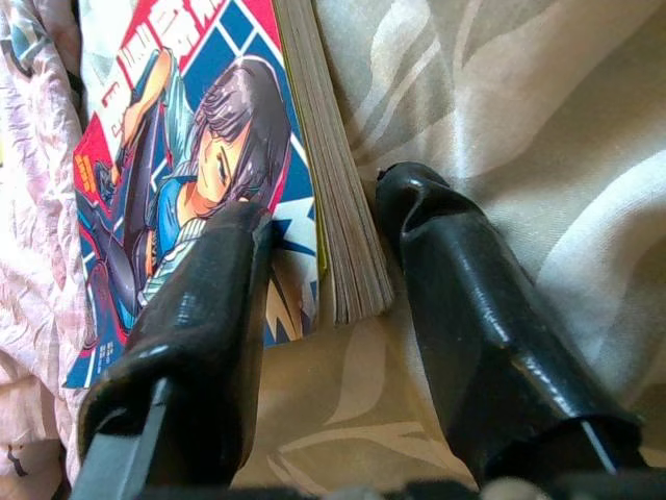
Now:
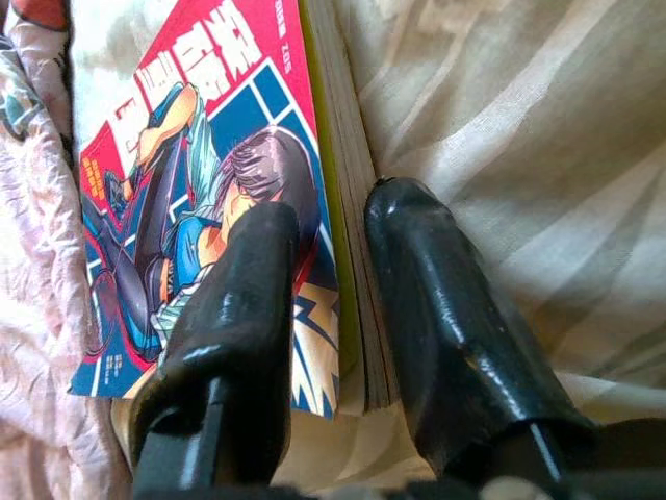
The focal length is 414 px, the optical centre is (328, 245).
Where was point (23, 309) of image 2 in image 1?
[29, 256]
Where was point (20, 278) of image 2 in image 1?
[27, 224]
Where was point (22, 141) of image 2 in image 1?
[29, 77]
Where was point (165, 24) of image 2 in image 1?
out of view
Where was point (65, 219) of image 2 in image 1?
[70, 169]
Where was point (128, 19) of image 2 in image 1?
out of view
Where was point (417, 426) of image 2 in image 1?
on the gripper
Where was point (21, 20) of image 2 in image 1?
out of view
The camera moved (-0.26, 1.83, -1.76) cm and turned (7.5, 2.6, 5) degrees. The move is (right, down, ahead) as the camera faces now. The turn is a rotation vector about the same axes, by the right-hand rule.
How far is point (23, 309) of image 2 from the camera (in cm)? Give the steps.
Match in image 1: (29, 256)
Lens distortion: small
Corrected for the turn = (29, 256) rotated by (-7.5, -2.6, -5) degrees = (-1, 340)
Disparity in y = 340 - 309 = 31 px
Pixels from centre = 340 - 245 = 95 px
Depth = (focal length * move down - pixels from centre * move ahead) / disparity = (414 * 1.83 - 95 * (-1.76)) / 31 = (757.62 - (-167.2)) / 31 = 924.82 / 31 = 29.8 cm
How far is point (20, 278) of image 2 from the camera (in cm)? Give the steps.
Match in image 1: (27, 224)
Lens distortion: small
Corrected for the turn = (27, 224) rotated by (-7.5, -2.6, -5) degrees = (-3, 307)
Disparity in y = 307 - 278 = 29 px
Pixels from centre = 307 - 245 = 62 px
Depth = (focal length * move down - pixels from centre * move ahead) / disparity = (414 * 1.83 - 62 * (-1.76)) / 29 = (757.62 - (-109.12)) / 29 = 866.74 / 29 = 29.9 cm
